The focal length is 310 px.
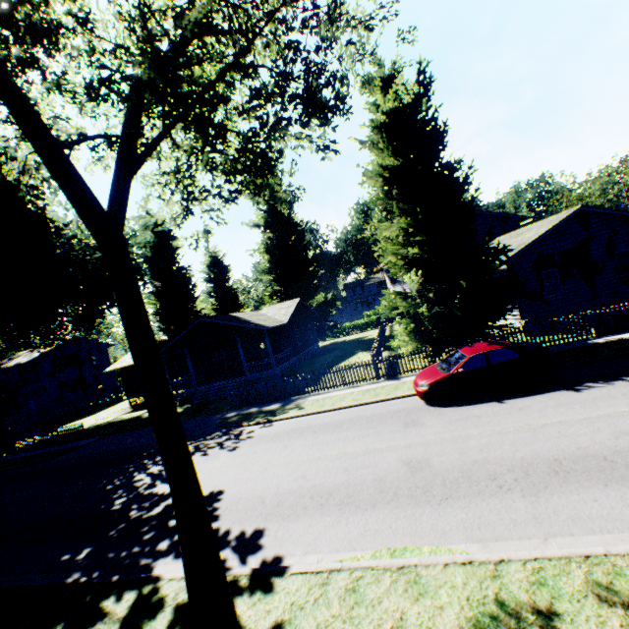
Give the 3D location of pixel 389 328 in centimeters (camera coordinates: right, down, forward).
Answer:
(1032, 196, 4319)

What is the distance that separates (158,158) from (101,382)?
51654mm

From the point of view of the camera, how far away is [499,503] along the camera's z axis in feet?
20.2

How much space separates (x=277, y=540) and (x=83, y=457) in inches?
672

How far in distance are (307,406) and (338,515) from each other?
8.95 metres

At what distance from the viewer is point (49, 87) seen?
8273 mm

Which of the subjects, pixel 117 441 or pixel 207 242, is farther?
pixel 117 441

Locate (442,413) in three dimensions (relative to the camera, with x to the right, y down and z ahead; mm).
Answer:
(4508, 3472, 11055)

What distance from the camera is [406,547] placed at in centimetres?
571

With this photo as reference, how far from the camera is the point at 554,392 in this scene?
10336 mm

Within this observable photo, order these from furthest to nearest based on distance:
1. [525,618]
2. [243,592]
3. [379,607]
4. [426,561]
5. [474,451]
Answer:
[474,451], [243,592], [426,561], [379,607], [525,618]

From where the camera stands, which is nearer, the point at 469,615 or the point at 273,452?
the point at 469,615

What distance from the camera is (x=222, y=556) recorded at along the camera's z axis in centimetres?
677

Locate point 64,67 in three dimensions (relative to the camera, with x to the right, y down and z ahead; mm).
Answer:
(-6499, -6423, 8172)

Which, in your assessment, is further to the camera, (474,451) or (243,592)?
(474,451)

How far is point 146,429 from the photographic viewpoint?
67.9 ft

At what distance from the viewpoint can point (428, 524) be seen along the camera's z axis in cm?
613

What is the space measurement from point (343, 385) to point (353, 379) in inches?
62.6

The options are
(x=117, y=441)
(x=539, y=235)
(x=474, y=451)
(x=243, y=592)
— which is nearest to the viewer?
(x=243, y=592)

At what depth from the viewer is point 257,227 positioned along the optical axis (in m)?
42.8

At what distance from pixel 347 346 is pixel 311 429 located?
23.8 m

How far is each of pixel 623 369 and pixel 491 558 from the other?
391 inches

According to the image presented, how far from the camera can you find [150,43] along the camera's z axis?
4.60 meters
